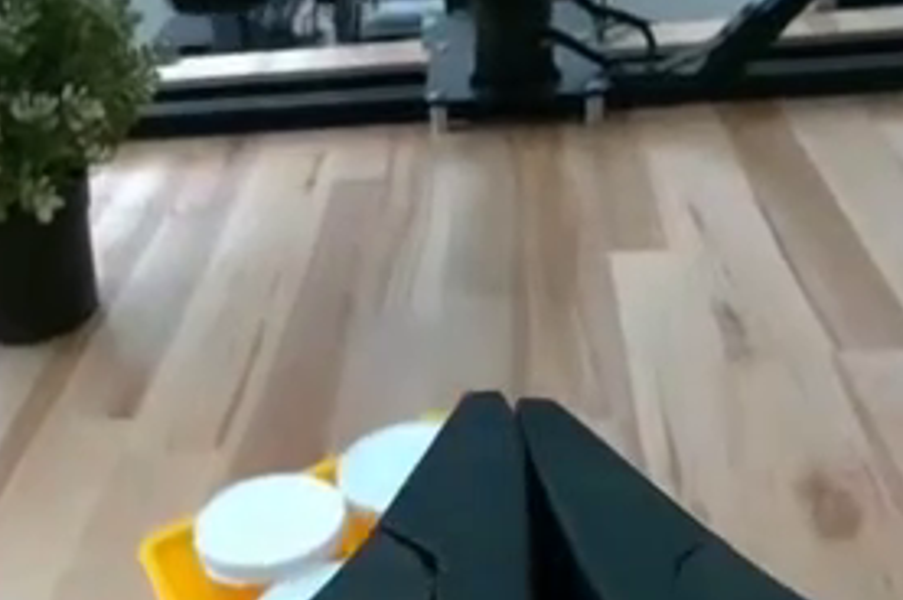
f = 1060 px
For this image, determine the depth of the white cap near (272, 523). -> around 30.2 centimeters
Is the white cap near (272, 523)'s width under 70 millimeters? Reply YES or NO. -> YES
